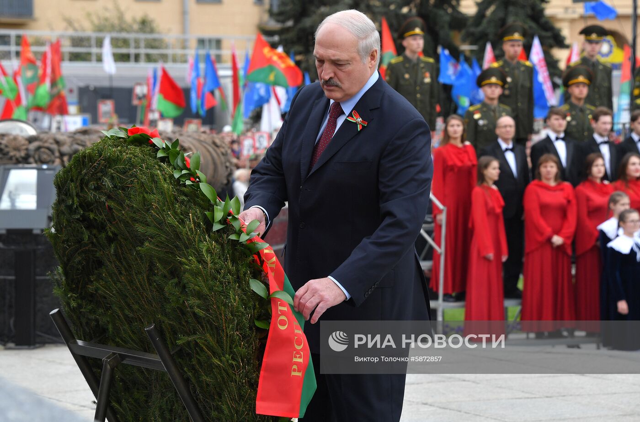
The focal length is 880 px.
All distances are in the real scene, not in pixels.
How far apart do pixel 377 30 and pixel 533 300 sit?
6.04 metres

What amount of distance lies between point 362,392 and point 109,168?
3.59 ft

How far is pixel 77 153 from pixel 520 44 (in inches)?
360

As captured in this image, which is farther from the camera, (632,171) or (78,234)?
(632,171)

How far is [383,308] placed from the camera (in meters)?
2.93

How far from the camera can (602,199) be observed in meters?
8.51

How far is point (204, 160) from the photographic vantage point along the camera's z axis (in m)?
9.48

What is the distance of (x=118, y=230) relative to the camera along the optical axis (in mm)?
2604

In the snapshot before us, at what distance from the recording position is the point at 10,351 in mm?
7527

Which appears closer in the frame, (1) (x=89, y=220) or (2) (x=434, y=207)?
(1) (x=89, y=220)

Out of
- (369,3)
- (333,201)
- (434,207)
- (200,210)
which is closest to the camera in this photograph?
(200,210)

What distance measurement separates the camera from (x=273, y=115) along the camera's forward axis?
2033 cm

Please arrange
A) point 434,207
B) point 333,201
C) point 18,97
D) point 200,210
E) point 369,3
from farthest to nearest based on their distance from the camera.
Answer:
point 369,3, point 18,97, point 434,207, point 333,201, point 200,210

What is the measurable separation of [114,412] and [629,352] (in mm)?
6064

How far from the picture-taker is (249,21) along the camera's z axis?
47719 mm

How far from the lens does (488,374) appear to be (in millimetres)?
6633

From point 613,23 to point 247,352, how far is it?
43.2 m

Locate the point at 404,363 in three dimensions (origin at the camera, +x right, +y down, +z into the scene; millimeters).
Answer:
(292, 527, 3035)

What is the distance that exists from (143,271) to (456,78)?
17.8m

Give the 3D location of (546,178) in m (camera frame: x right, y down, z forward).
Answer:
(2.18, -0.31, 8.43)

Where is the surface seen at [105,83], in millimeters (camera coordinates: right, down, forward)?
(-8499, -5051, 34719)

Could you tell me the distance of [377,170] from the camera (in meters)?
2.88
